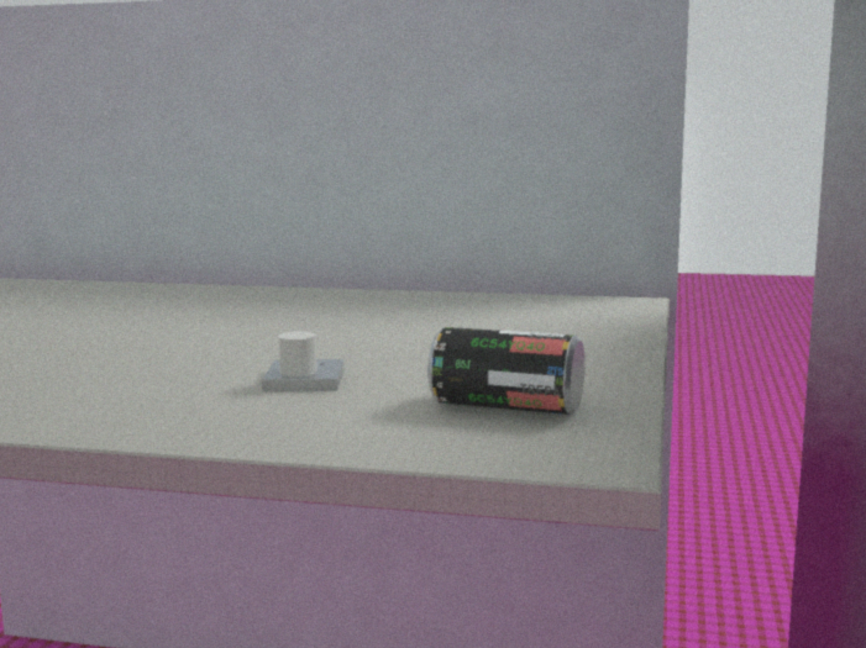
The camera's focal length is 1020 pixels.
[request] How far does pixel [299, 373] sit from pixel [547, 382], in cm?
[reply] 24.2 cm.
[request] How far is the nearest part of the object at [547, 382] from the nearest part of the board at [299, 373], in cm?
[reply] 9.9 cm.
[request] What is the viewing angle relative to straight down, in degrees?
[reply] 78°.
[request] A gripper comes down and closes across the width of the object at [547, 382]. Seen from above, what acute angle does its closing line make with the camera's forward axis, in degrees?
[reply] 20°.
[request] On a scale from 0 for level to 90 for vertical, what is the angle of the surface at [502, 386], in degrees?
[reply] 80°.
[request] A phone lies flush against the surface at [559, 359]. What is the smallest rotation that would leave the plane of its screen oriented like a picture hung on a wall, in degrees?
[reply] 36°.
